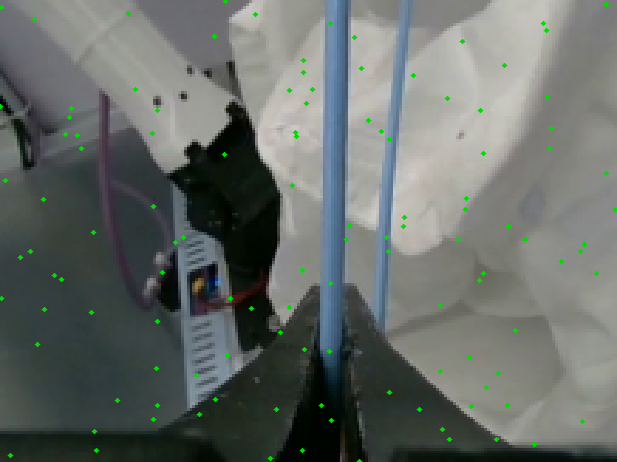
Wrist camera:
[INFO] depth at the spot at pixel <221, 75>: 84 centimeters.
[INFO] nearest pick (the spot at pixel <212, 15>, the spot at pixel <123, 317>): The spot at pixel <123, 317>.
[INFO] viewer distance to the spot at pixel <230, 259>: 62 centimeters.
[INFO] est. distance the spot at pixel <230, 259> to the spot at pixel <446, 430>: 55 centimeters.
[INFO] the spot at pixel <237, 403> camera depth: 9 centimeters.
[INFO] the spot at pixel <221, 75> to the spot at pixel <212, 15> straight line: 7 centimeters.
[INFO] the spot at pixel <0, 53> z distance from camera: 79 centimeters.
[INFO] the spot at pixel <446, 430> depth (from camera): 8 centimeters.
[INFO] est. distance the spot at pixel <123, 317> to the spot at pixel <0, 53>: 35 centimeters.
